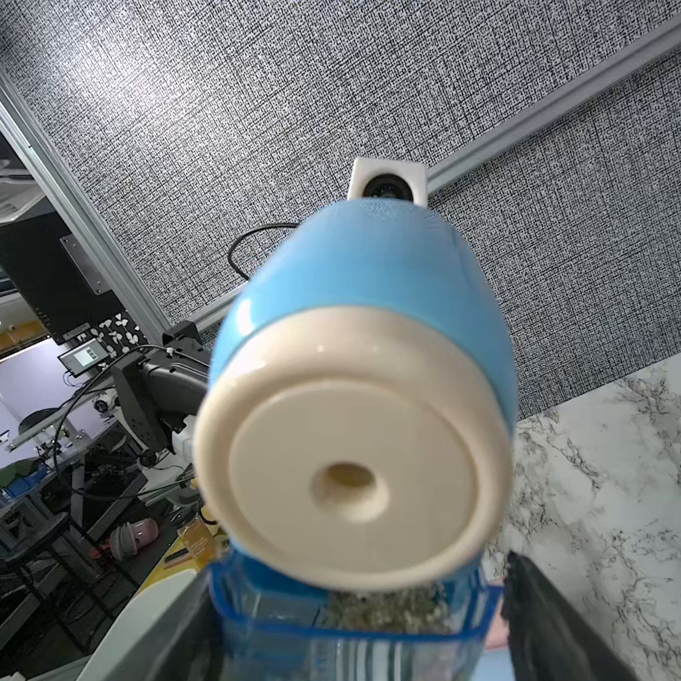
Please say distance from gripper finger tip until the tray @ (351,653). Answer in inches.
0.7

